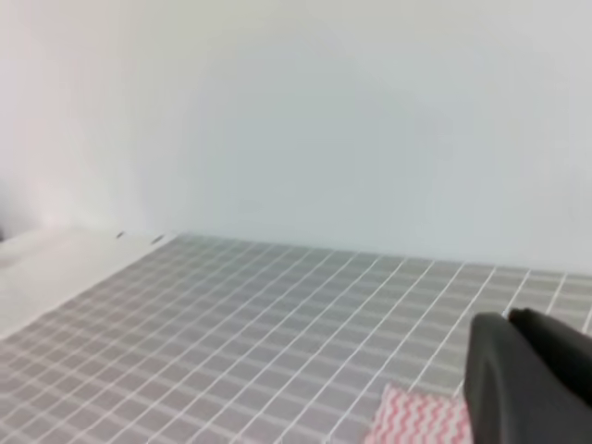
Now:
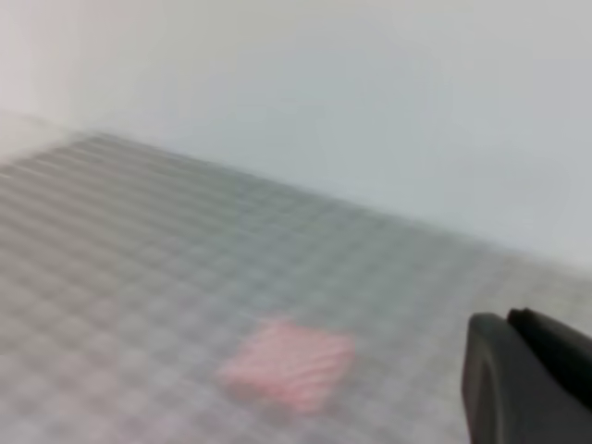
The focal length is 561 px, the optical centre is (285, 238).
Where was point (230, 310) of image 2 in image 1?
[346, 391]
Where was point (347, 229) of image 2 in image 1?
[446, 286]
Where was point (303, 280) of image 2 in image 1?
[412, 348]
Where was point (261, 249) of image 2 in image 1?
[363, 322]
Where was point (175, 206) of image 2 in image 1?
[274, 294]
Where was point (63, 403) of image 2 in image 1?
out of view
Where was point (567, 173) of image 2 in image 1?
out of view
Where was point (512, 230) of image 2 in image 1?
out of view
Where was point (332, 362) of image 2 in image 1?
[459, 431]
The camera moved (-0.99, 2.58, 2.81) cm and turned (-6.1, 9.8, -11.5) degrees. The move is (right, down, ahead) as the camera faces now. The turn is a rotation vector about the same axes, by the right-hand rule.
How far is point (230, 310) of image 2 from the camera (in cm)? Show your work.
Match in image 1: (346, 391)
Lens distortion: small
With the camera's turn undone = (346, 391) rotated by (6.1, -9.8, 11.5) degrees = (225, 328)
Disparity in y = 328 - 310 = 18 px
Pixels from centre = 328 - 238 = 90 px
Depth = (focal length × move down - pixels from centre × move ahead) / disparity = (561 × 2.58 - 90 × 2.81) / 18 = (1447.38 - 252.9) / 18 = 1194.48 / 18 = 66.4 cm
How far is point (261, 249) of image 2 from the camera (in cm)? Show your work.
Match in image 1: (363, 322)
Lens distortion: small
With the camera's turn undone = (363, 322) rotated by (6.1, -9.8, 11.5) degrees = (255, 266)
Disparity in y = 266 - 249 = 17 px
Pixels from centre = 266 - 238 = 28 px
Depth = (focal length × move down - pixels from centre × move ahead) / disparity = (561 × 2.58 - 28 × 2.81) / 17 = (1447.38 - 78.68) / 17 = 1368.7 / 17 = 80.5 cm
